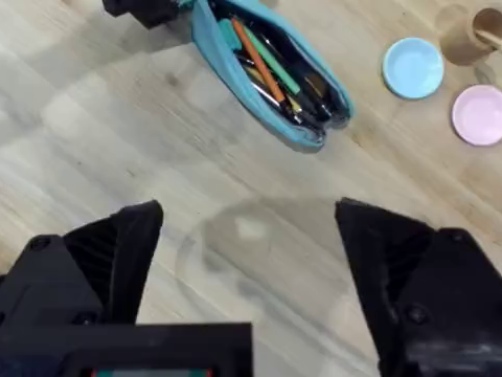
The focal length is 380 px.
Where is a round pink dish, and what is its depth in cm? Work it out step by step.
Location: (482, 108)
Endpoints: (481, 85), (481, 145)
Apparent span = 145 - 85 = 60 px
True span ~ 7.8 cm
Depth = focal length * true span / apparent span = 380 * 7.8 / 60 = 49.4 cm
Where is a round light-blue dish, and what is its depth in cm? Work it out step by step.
Location: (412, 59)
Endpoints: (383, 68), (443, 68)
Apparent span = 443 - 383 = 60 px
True span ~ 7.9 cm
Depth = focal length * true span / apparent span = 380 * 7.9 / 60 = 50.0 cm
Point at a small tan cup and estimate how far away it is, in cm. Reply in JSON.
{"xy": [477, 36], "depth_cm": 46.5}
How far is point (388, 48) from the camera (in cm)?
50.7
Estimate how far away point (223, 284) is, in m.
0.50
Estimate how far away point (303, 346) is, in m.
0.50
